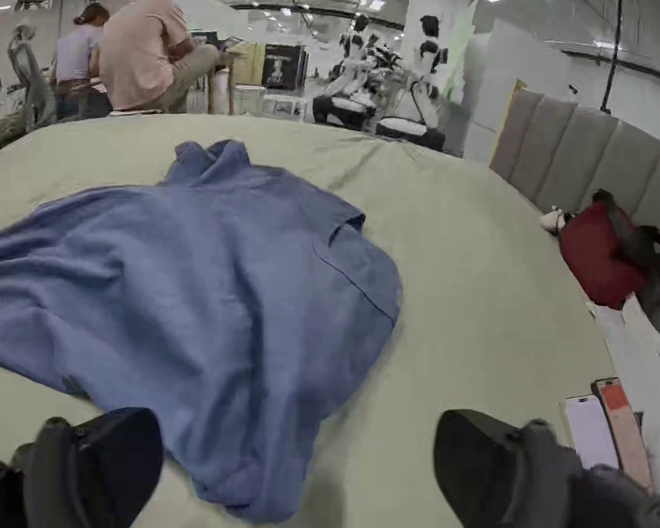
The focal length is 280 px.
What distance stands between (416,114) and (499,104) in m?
0.966

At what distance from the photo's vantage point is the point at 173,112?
127.9cm

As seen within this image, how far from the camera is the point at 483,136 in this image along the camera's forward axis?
99.21 inches

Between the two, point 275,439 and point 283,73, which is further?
point 283,73

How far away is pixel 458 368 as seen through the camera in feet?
0.711

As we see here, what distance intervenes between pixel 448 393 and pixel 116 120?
1183 millimetres

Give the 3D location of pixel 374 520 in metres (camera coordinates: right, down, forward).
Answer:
(0.030, 0.144, 0.116)

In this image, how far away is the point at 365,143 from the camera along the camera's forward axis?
768mm

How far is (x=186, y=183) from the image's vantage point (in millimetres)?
350

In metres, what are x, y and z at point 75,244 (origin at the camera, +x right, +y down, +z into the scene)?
(-0.258, -0.024, 0.211)

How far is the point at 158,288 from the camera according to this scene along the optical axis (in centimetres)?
17.5

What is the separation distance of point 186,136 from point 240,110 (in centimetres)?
235.9

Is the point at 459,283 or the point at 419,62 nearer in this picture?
the point at 459,283

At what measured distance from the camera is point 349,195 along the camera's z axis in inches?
16.96

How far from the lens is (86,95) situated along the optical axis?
1013mm

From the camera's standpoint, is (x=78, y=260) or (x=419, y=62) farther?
(x=419, y=62)

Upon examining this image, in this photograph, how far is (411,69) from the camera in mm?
2198

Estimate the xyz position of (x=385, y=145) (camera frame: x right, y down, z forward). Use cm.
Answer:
(17.3, -35.5, 80.1)

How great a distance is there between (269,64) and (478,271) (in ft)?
24.277

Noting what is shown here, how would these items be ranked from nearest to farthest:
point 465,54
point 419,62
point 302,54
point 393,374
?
point 393,374, point 419,62, point 465,54, point 302,54

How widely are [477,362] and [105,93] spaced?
205.4 cm

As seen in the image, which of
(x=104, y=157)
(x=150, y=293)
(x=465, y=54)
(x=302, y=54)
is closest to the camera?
(x=150, y=293)

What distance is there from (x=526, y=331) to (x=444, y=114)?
3515 millimetres
